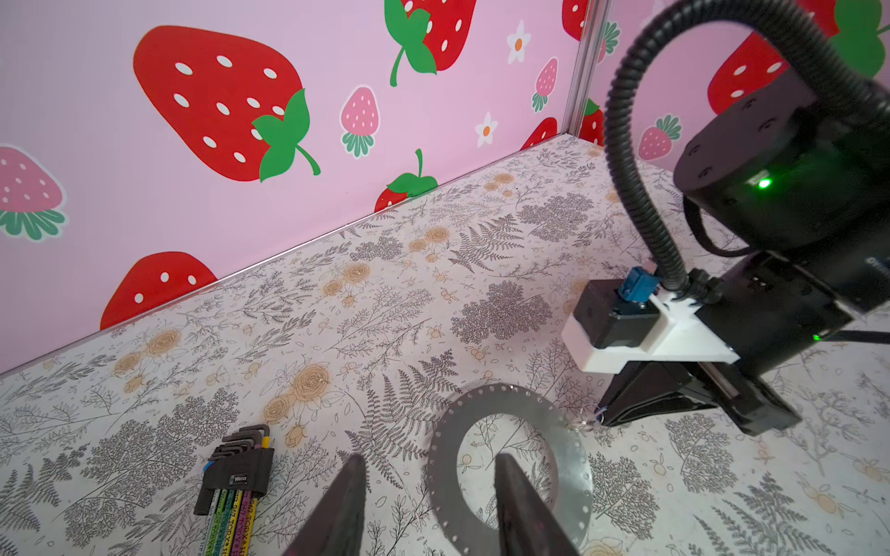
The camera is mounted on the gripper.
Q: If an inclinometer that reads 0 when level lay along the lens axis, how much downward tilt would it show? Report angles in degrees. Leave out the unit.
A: 44
